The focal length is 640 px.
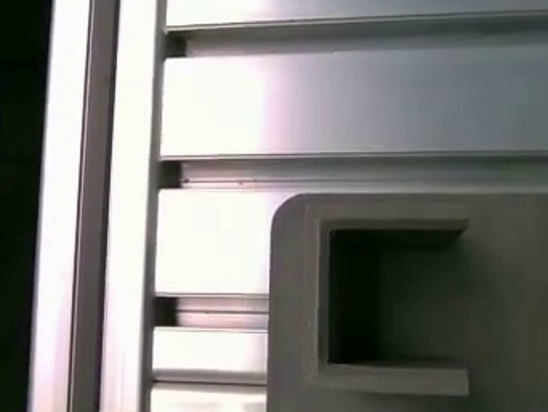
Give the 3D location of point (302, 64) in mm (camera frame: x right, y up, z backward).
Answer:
(8, 41, -185)

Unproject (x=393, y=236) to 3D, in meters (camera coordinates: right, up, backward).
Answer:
(0.028, -0.007, -0.147)

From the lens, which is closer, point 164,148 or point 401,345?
point 401,345

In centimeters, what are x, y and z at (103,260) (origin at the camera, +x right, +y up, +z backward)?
(-5.0, -1.6, -18.7)

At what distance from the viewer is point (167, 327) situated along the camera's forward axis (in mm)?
180

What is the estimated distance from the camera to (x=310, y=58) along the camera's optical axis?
0.185m

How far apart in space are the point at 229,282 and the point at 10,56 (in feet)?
3.566

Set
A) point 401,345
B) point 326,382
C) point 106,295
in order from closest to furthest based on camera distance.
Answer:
point 326,382 → point 401,345 → point 106,295

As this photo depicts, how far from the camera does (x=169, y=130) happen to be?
0.189 metres

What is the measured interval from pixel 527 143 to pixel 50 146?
5.42 inches

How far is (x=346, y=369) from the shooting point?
0.423ft

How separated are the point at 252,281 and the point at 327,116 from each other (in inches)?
2.03

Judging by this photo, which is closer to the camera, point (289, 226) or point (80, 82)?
point (289, 226)

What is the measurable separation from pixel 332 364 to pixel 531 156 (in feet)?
0.281

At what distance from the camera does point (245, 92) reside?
187mm

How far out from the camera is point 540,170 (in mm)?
172

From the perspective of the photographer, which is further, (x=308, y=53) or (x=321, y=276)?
(x=308, y=53)

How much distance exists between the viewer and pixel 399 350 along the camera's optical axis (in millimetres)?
163

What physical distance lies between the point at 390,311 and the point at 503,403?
37 mm

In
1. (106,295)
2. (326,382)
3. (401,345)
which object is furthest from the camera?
(106,295)

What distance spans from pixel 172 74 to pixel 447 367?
0.115 meters

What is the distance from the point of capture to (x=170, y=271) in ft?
0.598

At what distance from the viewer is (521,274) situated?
0.162 m
